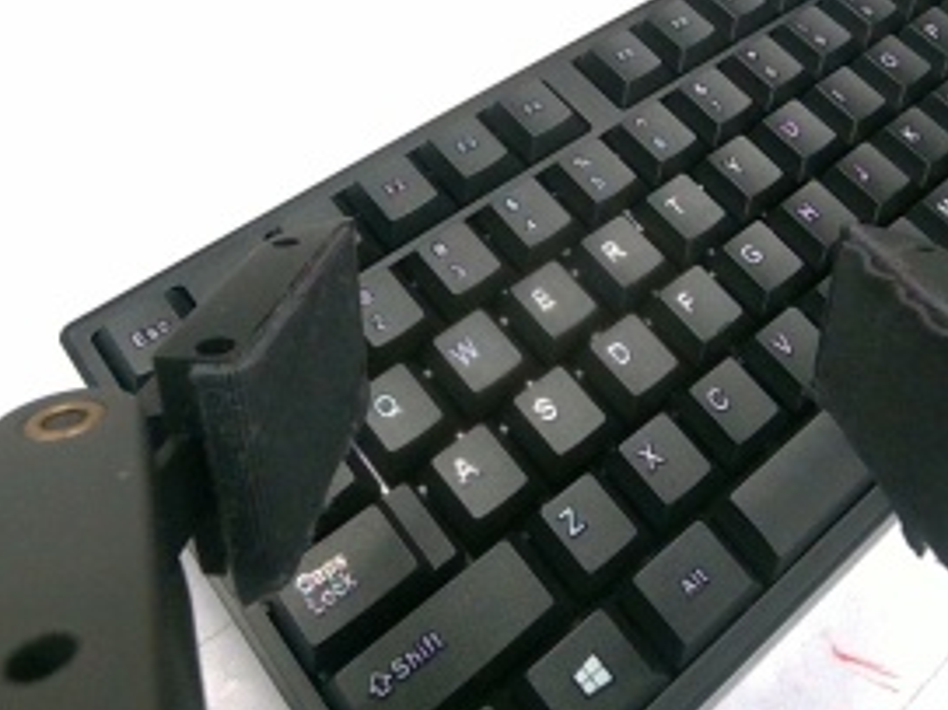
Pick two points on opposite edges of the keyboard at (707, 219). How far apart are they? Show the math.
True size ≈ 13.0 cm
Opposite edges: (600, 30), (881, 523)
Apparent size = sqrt((881 - 600)^2 + (523 - 30)^2) = 567 px
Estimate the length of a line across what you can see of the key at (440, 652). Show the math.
True size ≈ 1.5 cm
Opposite edges: (409, 613), (466, 684)
Apparent size = sqrt((466 - 409)^2 + (684 - 613)^2) = 91 px
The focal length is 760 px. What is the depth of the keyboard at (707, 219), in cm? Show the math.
Distance = focal length * true size / apparent size = 760 * 13.0 / 567 = 17.4 cm
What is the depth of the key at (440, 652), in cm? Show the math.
Distance = focal length * true size / apparent size = 760 * 1.5 / 91 = 12.5 cm
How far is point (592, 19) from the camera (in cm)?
22.0
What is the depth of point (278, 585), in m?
0.084
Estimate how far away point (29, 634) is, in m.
0.052
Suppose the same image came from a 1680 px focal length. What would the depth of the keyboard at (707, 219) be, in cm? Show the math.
Distance = focal length * true size / apparent size = 1680 * 13.0 / 567 = 38.5 cm
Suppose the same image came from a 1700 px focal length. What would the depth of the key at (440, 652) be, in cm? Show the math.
Distance = focal length * true size / apparent size = 1700 * 1.5 / 91 = 28.0 cm
